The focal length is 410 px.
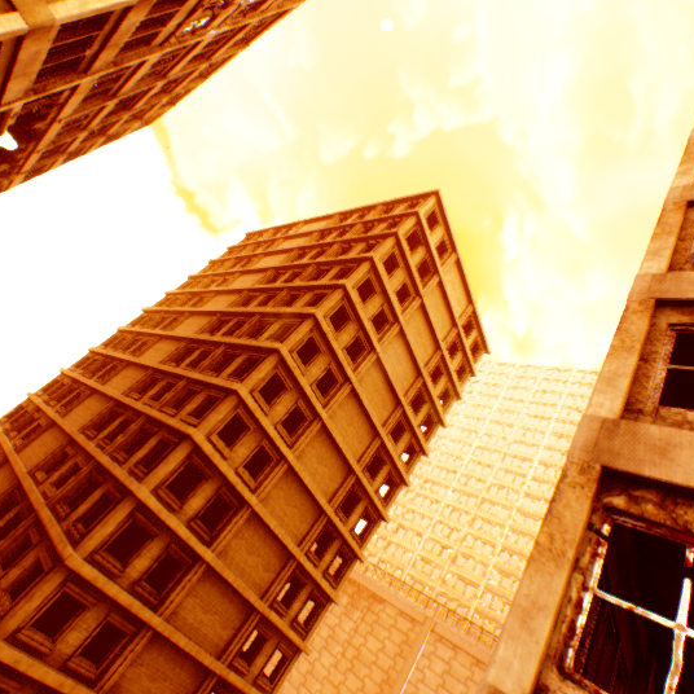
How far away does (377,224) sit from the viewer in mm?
31169

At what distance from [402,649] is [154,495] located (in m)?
40.0

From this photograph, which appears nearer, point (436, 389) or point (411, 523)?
point (436, 389)

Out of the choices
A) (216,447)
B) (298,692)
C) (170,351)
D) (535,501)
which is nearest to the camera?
(216,447)

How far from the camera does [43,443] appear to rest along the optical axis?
2499 centimetres

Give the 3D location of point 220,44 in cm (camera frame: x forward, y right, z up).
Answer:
(2033, -639, 1520)

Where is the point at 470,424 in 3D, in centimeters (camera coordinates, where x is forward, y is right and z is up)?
(7728, 2239, -1407)

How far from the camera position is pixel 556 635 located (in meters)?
3.62

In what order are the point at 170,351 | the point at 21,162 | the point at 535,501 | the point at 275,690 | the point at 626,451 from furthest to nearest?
the point at 535,501 > the point at 170,351 > the point at 275,690 > the point at 21,162 > the point at 626,451

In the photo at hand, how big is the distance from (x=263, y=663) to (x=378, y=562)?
1760 inches

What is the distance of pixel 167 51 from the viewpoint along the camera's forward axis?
1565 centimetres

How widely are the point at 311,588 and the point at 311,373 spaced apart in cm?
1283

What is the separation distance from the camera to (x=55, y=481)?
67.0 feet

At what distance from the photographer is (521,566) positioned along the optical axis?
55404mm

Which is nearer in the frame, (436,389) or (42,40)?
(42,40)

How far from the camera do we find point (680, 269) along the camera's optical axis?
6.52 m

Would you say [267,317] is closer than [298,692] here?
Yes

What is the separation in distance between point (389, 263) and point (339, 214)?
10615 millimetres

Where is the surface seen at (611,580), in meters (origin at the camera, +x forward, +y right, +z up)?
(5.32, 3.24, -2.88)

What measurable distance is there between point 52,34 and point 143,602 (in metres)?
20.1

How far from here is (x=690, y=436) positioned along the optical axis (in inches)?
172

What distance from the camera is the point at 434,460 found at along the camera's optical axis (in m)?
73.6

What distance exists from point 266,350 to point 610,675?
18573 mm
